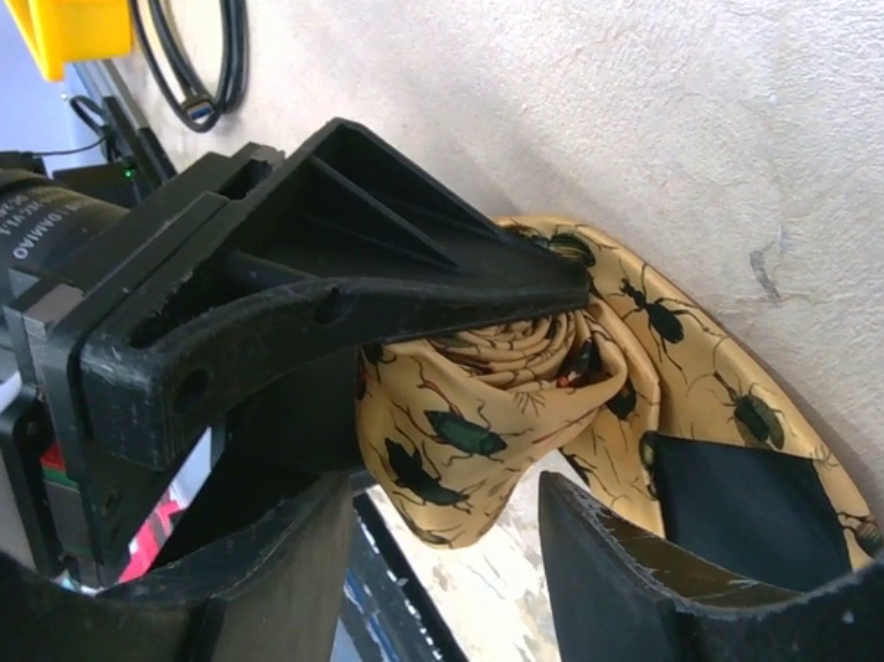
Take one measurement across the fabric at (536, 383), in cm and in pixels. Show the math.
True size ~ 9.9 cm
Endpoints: (361, 375), (785, 395)
Apparent size = sqrt((785 - 361)**2 + (395 - 375)**2) = 424 px
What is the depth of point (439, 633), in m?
0.33
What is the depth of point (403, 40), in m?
0.22
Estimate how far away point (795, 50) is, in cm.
12.0
